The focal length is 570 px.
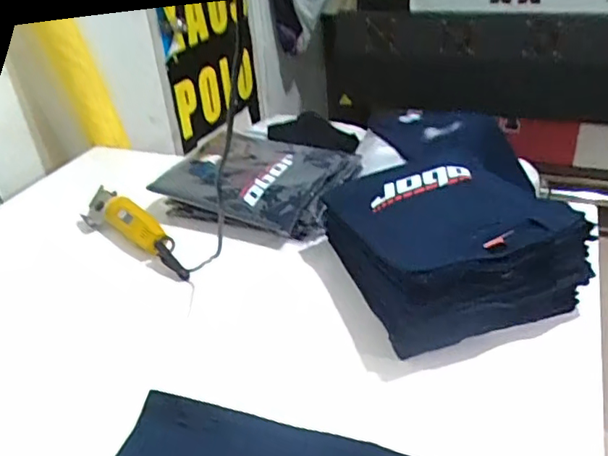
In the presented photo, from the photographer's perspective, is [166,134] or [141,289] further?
[166,134]

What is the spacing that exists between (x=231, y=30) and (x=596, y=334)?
1816 mm

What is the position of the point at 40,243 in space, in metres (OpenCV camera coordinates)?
(-0.559, 0.033, 1.217)

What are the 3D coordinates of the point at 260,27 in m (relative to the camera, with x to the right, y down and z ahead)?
(-0.184, -0.859, 2.455)

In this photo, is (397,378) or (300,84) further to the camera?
(300,84)

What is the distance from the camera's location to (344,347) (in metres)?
0.88

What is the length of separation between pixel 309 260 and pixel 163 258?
26.2 cm

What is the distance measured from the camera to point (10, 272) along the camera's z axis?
1.21m

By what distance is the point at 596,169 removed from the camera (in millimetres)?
2262

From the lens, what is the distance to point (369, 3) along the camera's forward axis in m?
2.01

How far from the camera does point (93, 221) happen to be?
1156 millimetres

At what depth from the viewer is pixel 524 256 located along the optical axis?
2.737ft

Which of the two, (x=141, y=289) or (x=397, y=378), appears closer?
(x=397, y=378)

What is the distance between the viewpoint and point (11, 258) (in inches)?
48.67

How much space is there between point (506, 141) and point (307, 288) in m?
1.34

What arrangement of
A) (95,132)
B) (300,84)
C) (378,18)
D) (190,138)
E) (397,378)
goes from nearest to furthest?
(397,378) < (95,132) < (378,18) < (190,138) < (300,84)

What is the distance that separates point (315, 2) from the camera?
7.827 ft

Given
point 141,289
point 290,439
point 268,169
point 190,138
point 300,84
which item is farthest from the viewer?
point 300,84

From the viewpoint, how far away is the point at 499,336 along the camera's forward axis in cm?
82.1

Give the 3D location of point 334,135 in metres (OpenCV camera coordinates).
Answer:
(0.090, -0.269, 1.670)

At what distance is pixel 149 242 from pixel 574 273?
0.72 m

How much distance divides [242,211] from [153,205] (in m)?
0.23

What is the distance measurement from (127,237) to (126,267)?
5.8cm
